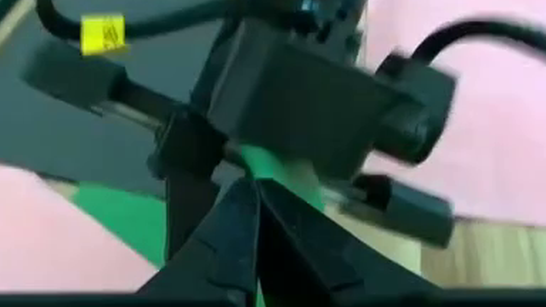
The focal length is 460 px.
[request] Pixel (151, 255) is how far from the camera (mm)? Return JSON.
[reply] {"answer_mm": 286}
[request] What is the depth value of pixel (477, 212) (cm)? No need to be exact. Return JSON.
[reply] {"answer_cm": 29}
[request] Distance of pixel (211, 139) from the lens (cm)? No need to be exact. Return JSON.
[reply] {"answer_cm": 18}
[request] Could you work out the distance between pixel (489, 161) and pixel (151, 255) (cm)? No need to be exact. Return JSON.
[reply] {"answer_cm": 22}
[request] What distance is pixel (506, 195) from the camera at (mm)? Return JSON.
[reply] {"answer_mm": 297}
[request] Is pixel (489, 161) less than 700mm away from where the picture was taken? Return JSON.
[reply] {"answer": true}
